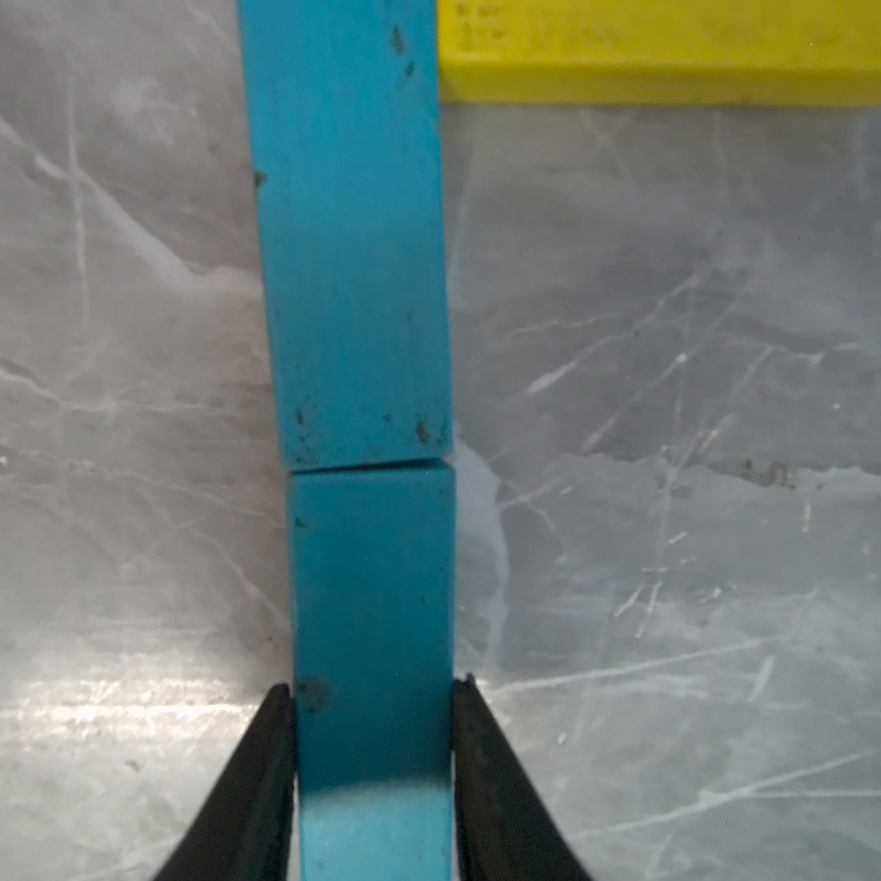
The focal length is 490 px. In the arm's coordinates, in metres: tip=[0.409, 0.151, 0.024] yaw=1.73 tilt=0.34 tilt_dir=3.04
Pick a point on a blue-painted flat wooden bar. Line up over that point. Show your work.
Blue-painted flat wooden bar: at (374, 609)
Going straight down, the gripper lands at: (379, 713)
Error right in the picture ≈ -0.001 m
Error up in the picture ≈ 0.023 m
Picture right, in the arm's axes = (cos(yaw), sin(yaw)) = (cos(1.73), sin(1.73)) = (-0.159, 0.987)
Picture up, in the arm's axes = (-sin(yaw), cos(yaw)) = (-0.987, -0.159)
Move = error right × picture right + error up × picture up = -0.001 × (-0.159, 0.987) + 0.023 × (-0.987, -0.159) = (-0.023, -0.005) m
Target = tip + move = (0.409, 0.151) + (-0.023, -0.005) = (0.386, 0.146) m
Length of the move = √((-0.023)² + (-0.005)²) = 0.024 m
Lined up before moving (within 0.02 m)? 0.024 ≥ 0.02, so no
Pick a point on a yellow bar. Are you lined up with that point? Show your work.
Yellow bar: at (678, 53)
Going straight down, the gripper lands at: (379, 713)
Error right in the picture ≈ 0.047 m
Error up in the picture ≈ 0.108 m
Picture right, in the arm's axes = (cos(yaw), sin(yaw)) = (cos(1.73), sin(1.73)) = (-0.159, 0.987)
Picture up, in the arm's axes = (-sin(yaw), cos(yaw)) = (-0.987, -0.159)
Move = error right × picture right + error up × picture up = 0.047 × (-0.159, 0.987) + 0.108 × (-0.987, -0.159) = (-0.114, 0.029) m
Target = tip + move = (0.409, 0.151) + (-0.114, 0.029) = (0.295, 0.180) m
Length of the move = √((-0.114)² + 0.029²) = 0.118 m
Lined up (within 0.02 m)? 0.118 ≥ 0.02, so no
